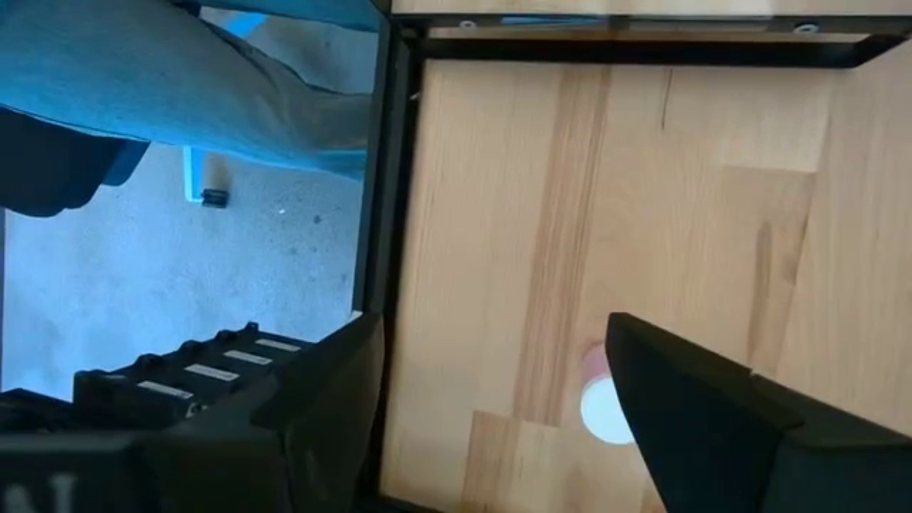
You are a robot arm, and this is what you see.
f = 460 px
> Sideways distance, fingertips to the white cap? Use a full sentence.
Relative to the jaws, the side-to-side position of the white cap is 0.045 m to the right.
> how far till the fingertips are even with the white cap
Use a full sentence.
The remaining forward travel before the fingers are even with the white cap is 0.051 m.
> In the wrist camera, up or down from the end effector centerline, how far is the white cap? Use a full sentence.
In the tool frame, the up-or-down offset from the tool line to the white cap is 0.062 m down.
